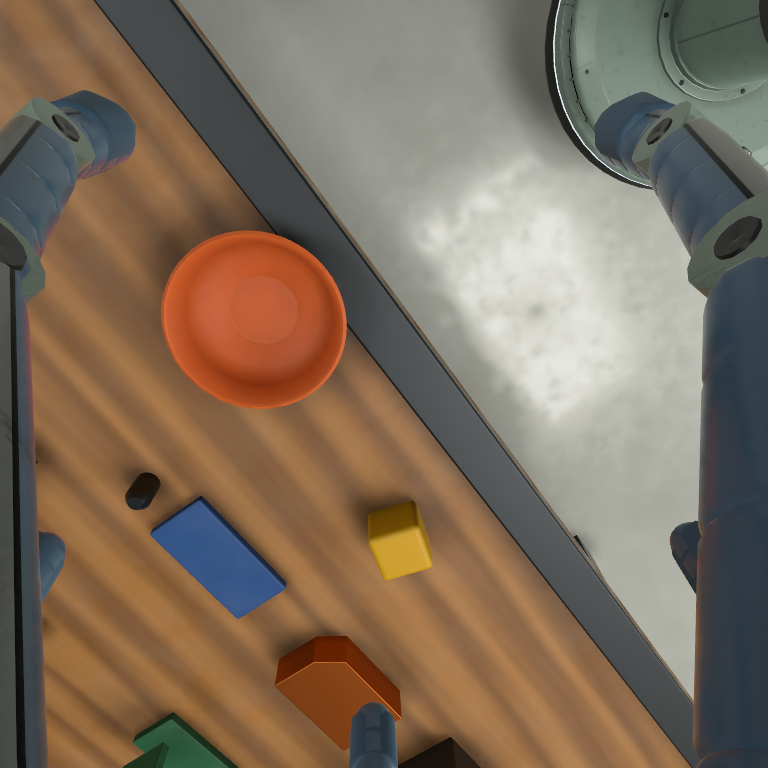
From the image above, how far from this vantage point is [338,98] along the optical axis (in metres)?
1.14

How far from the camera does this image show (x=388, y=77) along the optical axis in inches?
44.41

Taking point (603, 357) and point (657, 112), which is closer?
point (657, 112)

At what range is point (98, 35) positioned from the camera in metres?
0.35

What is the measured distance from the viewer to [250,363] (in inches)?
16.10

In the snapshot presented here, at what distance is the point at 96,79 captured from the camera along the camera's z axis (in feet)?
1.18

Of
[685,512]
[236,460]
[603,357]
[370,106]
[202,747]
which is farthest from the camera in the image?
[685,512]

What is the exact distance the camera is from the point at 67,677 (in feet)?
1.69

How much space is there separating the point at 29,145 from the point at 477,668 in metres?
0.53

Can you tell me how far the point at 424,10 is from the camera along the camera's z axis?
3.582 feet

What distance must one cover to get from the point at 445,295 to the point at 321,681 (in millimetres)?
907

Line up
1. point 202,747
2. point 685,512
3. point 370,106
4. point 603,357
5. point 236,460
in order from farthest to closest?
point 685,512 > point 603,357 > point 370,106 > point 202,747 > point 236,460

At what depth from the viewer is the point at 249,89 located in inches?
44.44

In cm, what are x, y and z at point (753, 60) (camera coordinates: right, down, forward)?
(43.9, -38.4, 73.8)

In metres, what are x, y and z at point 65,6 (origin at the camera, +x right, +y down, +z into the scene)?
(-0.177, -0.210, 0.345)

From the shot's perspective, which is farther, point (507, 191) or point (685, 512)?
point (685, 512)

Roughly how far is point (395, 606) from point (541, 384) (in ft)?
3.06

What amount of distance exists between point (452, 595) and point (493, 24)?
40.10 inches

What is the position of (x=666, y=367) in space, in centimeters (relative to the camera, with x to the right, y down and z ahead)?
(61.1, -3.6, 134.5)

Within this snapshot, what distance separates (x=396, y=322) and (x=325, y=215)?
8.0 cm

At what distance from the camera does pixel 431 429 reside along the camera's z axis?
430mm

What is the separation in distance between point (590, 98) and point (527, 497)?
704 millimetres

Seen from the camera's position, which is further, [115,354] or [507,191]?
[507,191]
